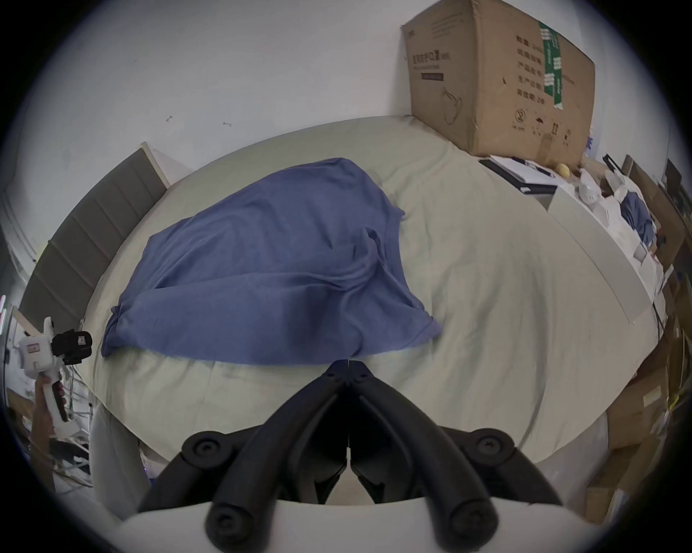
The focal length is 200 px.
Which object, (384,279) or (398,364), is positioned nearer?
(398,364)

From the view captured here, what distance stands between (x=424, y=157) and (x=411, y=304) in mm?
392

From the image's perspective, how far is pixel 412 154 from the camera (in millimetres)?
420

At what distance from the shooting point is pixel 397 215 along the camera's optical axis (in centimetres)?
28.2

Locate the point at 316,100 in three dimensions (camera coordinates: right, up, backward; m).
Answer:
(-0.138, 0.830, -0.723)

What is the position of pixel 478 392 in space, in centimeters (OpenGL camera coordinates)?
(11.6, -10.2, -13.6)

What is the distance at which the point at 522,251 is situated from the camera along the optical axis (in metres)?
0.214

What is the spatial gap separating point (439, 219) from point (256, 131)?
1.035 metres

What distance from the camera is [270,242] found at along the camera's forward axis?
0.288m

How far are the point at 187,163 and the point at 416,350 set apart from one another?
4.703ft

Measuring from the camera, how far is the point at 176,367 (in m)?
0.196

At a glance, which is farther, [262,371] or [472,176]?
[472,176]

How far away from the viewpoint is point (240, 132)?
800mm

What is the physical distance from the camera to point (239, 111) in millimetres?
707

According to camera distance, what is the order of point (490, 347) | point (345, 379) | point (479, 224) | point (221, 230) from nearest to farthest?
1. point (345, 379)
2. point (490, 347)
3. point (479, 224)
4. point (221, 230)

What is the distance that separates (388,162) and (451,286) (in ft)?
1.078

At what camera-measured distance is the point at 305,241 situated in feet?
0.902

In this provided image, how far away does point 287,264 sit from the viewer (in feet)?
0.819

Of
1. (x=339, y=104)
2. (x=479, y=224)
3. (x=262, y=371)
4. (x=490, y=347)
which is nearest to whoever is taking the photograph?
(x=490, y=347)

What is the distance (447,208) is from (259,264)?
11.45 inches

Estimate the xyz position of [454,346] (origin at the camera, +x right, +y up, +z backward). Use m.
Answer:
(0.102, -0.065, -0.167)

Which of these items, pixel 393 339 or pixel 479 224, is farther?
pixel 479 224

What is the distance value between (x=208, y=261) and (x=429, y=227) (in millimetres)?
352
